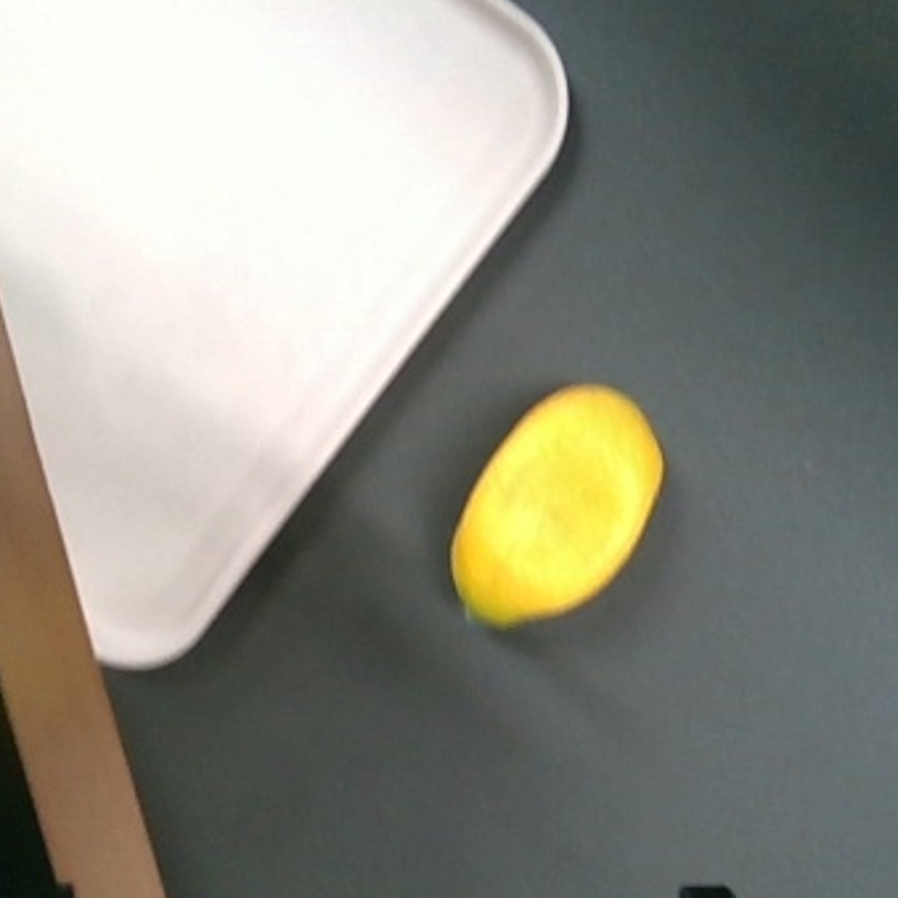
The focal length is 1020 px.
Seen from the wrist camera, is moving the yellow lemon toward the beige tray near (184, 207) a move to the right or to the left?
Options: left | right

left

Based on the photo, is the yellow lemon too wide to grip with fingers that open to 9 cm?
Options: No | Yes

No

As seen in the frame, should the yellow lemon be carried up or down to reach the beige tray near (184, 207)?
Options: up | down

up

